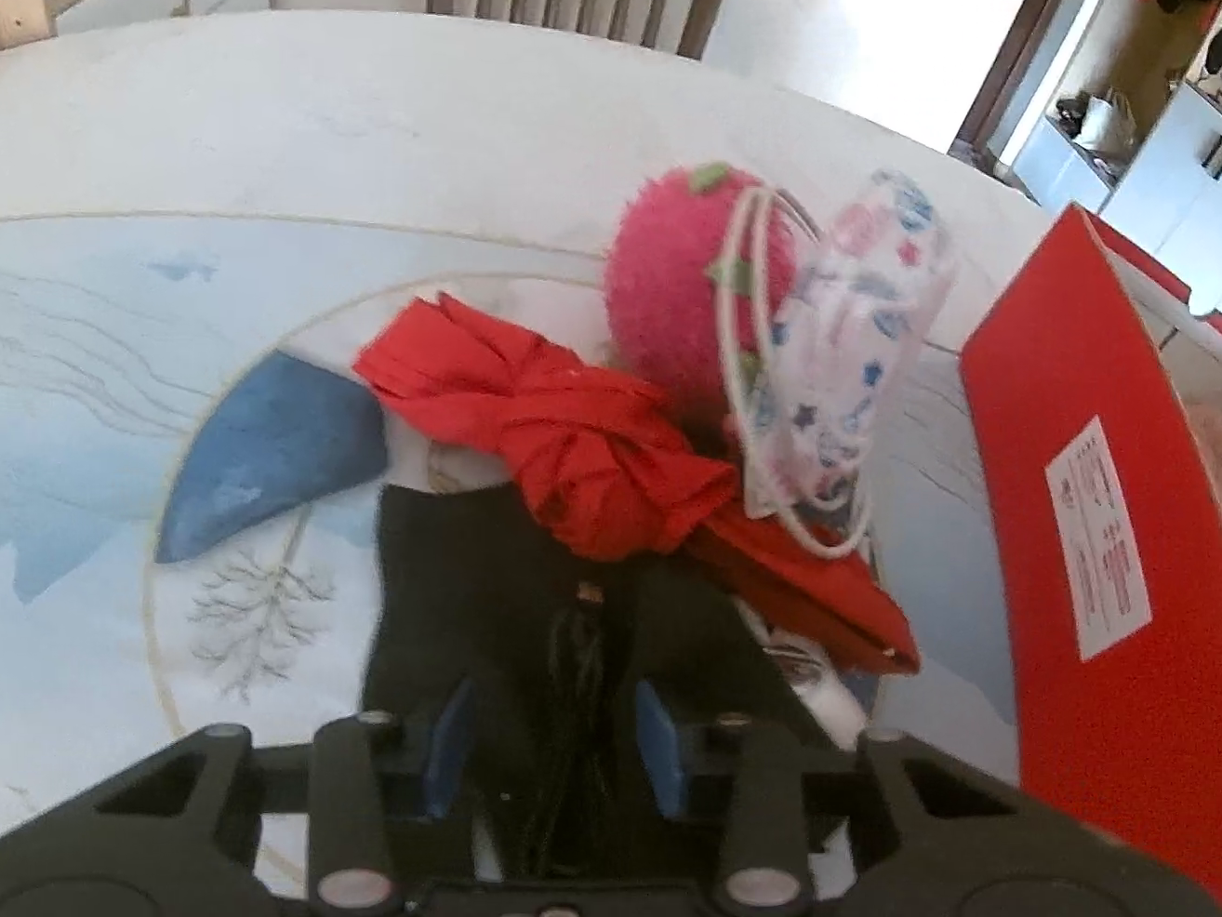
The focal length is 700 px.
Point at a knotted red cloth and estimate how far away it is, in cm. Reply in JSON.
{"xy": [610, 478], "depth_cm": 17.7}
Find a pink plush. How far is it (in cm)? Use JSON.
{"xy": [661, 294], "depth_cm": 19.4}
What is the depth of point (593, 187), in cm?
31.5
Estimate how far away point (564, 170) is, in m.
0.319
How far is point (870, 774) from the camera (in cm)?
8.2
